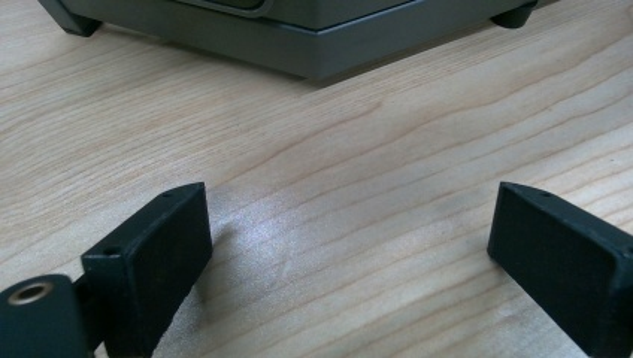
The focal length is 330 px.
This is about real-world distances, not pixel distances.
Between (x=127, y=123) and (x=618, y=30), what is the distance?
24.3 cm

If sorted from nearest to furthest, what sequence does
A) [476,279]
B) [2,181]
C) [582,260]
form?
[582,260] → [476,279] → [2,181]

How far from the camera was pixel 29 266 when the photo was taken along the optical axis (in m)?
0.112

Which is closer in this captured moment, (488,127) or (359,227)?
(359,227)

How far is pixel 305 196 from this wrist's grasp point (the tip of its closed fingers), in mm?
17

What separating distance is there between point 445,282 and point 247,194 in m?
0.077

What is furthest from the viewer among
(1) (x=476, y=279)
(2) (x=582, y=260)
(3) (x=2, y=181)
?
(3) (x=2, y=181)

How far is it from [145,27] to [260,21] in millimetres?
65

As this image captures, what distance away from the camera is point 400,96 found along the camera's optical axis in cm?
14.6

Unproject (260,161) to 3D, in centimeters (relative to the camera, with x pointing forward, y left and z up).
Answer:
(13.1, 2.3, 0.7)

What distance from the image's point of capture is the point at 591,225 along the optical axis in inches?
2.53

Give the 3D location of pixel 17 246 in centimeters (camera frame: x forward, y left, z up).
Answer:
(11.5, 10.8, -2.4)

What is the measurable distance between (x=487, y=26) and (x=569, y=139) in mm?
74

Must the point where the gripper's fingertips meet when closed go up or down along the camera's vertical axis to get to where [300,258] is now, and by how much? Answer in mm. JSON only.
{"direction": "down", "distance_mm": 20}

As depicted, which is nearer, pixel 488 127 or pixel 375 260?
pixel 375 260

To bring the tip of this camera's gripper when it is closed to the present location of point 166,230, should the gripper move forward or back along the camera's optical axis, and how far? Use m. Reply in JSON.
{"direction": "back", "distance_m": 0.041}

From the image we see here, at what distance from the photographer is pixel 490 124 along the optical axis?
0.138 m

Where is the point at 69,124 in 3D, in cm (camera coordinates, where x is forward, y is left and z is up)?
(14.2, 10.9, 2.4)

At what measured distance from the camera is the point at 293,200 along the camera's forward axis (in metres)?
0.122

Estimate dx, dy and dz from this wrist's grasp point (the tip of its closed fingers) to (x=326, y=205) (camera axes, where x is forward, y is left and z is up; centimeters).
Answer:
(0.8, 0.6, -0.2)

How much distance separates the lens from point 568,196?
4.77 inches

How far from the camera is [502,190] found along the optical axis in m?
0.085

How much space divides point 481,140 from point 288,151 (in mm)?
80

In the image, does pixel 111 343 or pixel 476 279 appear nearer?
pixel 111 343

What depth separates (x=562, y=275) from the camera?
0.225ft

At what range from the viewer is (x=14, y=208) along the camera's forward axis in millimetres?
123

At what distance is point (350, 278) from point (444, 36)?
13.2 cm
